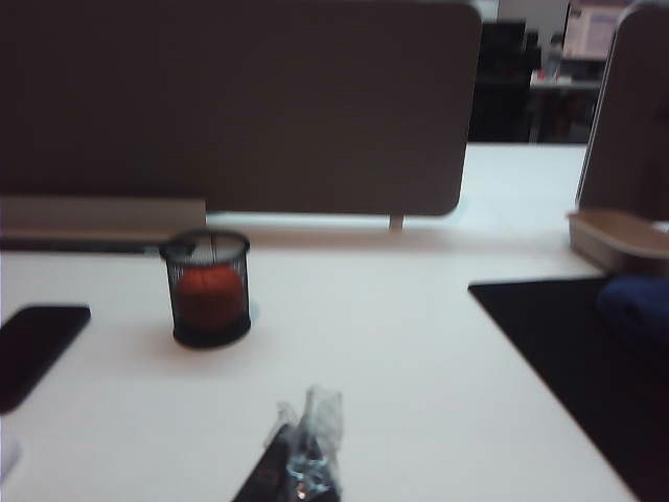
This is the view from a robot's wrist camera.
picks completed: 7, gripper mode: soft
[request] Which of the two, the spot at <589, 31> or the black mat at <576, 355>, is further from the camera?
[reply] The spot at <589, 31>
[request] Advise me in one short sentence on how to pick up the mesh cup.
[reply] Grip it gently around the sides and keep it upright so its contents stay inside.
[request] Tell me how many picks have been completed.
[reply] 7 picks
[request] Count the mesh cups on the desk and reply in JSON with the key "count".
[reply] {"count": 1}
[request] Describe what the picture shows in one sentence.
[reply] A white desk with a black mesh cup holding something red, a dark flat object on the left, a black mat on the right and dark divider panels behind.
